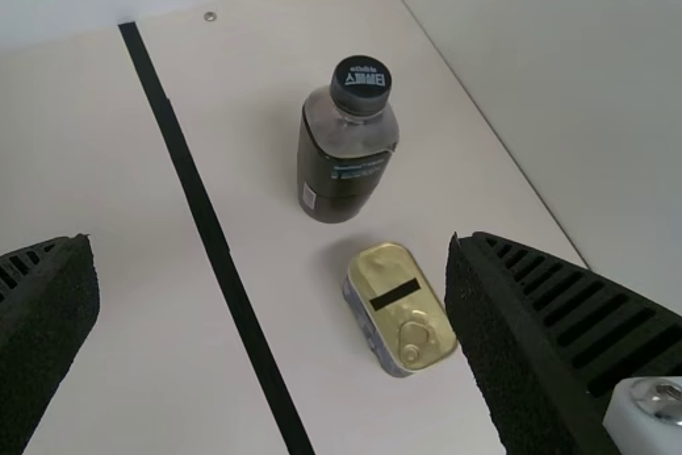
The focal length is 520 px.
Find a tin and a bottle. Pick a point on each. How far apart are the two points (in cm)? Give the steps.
Tin: pixel (401, 312), depth ≈ 39.8 cm
Bottle: pixel (344, 155), depth ≈ 36.9 cm
Difference across the image ≈ 12.5 cm
Depth difference = 39.8 - 36.9 = 2.9 cm
Straight-line distance = √(difference across the image² + depth difference²) = √(12.5² + 2.9²) = 12.8 cm
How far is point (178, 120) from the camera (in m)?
0.51
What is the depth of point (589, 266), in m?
0.48
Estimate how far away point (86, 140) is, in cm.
49.0
